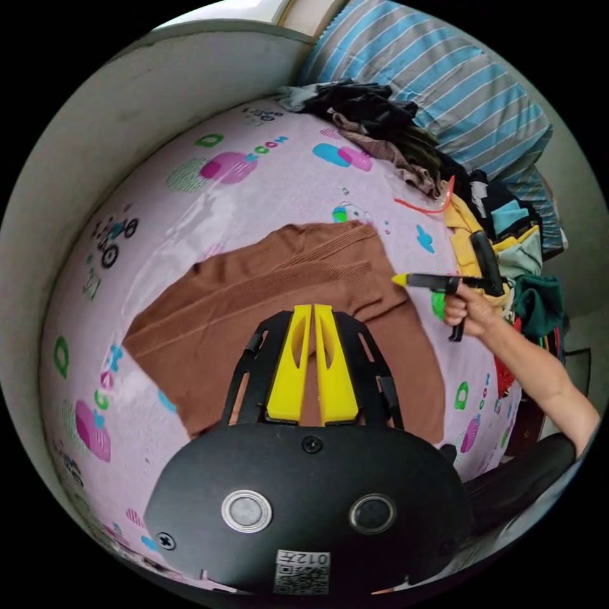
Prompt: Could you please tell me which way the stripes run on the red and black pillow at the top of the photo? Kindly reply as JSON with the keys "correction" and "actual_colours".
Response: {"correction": "The striped item at the top is not red and black.", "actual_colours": ["blue", "grey", "white"]}

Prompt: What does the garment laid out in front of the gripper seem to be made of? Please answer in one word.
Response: Fabric

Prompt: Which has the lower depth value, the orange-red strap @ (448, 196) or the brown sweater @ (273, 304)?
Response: The brown sweater

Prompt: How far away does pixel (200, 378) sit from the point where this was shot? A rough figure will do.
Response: 23 centimetres

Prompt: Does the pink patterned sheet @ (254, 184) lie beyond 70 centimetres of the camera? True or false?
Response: False

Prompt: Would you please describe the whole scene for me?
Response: A garment is spread out on a bed with a printed sheet, and a black gripper with yellow jaws reaches in from the bottom of the view. On the right, a person's hand holds another black, yellow-tipped tool. Piles of clothes and striped bedding lie along the far side, beside pale walls.

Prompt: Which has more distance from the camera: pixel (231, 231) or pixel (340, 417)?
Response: Pixel (231, 231)

